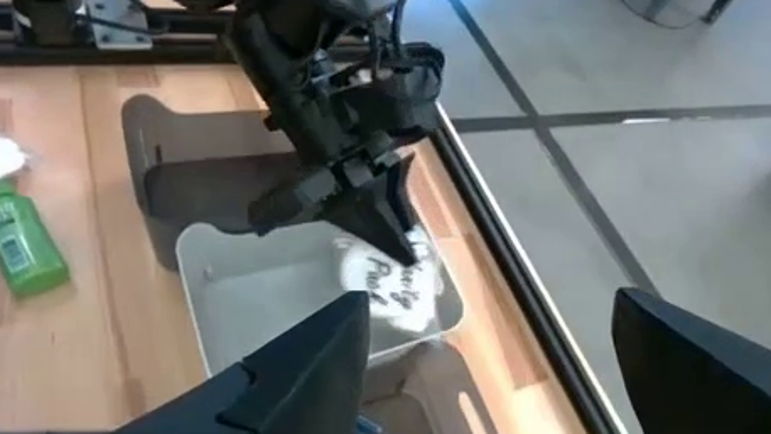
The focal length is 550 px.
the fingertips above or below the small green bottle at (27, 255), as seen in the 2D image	below
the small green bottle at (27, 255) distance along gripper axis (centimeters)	27.2
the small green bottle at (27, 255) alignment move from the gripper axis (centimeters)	left: 32.4; down: 10.5
